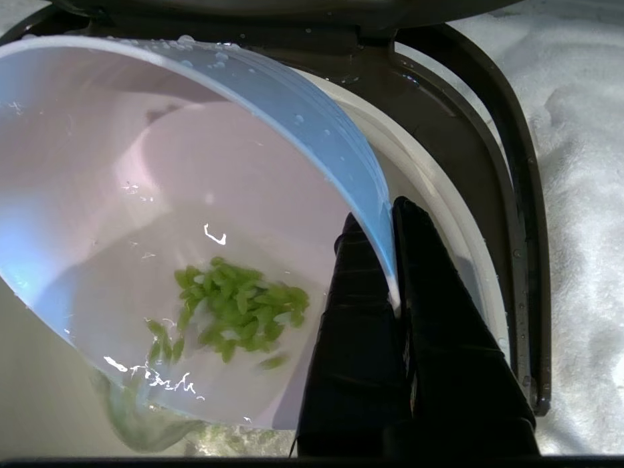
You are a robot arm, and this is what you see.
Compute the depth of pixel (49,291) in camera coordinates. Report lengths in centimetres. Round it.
17 cm.
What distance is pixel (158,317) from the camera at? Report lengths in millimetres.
191 mm.
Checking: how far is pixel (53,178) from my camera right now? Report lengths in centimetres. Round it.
16 cm.
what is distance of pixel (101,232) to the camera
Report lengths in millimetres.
179 mm.
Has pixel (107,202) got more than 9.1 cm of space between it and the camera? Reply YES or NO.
YES.
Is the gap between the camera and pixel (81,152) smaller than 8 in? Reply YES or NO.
YES.
